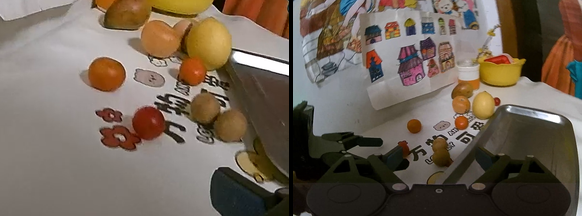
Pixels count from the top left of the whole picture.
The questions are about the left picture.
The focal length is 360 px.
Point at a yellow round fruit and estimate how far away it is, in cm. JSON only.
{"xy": [209, 44], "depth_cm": 40.4}
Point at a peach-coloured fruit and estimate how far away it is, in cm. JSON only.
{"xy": [160, 38], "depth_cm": 41.1}
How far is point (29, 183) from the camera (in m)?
0.20
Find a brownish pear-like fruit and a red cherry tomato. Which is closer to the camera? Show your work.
Brownish pear-like fruit: at (128, 10), depth ≈ 48.1 cm
Red cherry tomato: at (148, 123), depth ≈ 25.8 cm
Comparison: 25.8 < 48.1
Closer to the camera: red cherry tomato
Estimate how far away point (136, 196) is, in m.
0.21
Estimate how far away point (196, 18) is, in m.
0.68
